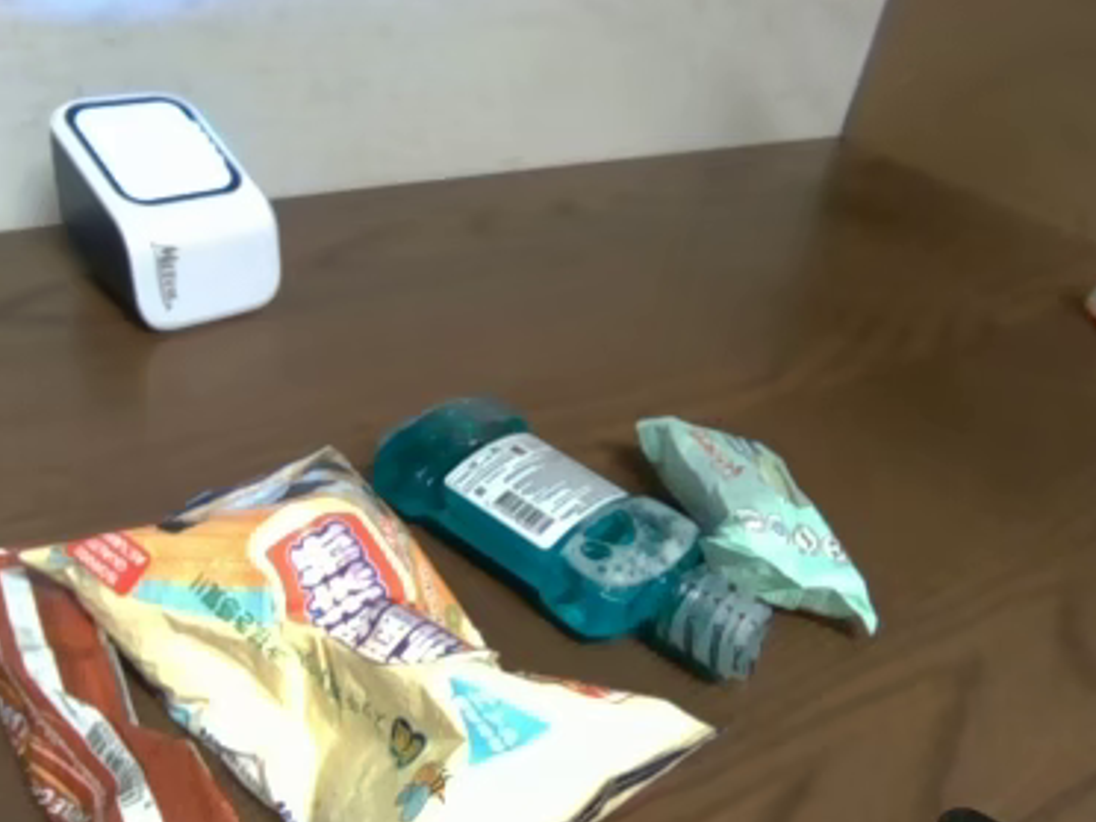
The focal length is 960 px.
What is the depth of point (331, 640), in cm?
29.4
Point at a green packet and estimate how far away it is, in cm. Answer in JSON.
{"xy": [776, 552], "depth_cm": 37.8}
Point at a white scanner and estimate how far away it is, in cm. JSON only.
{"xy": [166, 213], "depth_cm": 49.5}
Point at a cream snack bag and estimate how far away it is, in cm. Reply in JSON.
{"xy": [434, 761], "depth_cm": 24.7}
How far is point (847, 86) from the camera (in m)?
0.974
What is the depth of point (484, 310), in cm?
59.4
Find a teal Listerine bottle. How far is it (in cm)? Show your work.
Pixel: (584, 540)
Edges: (393, 430), (756, 651)
Size in pixels = √((756 - 393)² + (651 - 430)²) = 425 px
Physical size ≈ 17.3 cm
Depth = focal length · physical size / size in pixels = 960 · 17.3 / 425 = 39.1 cm
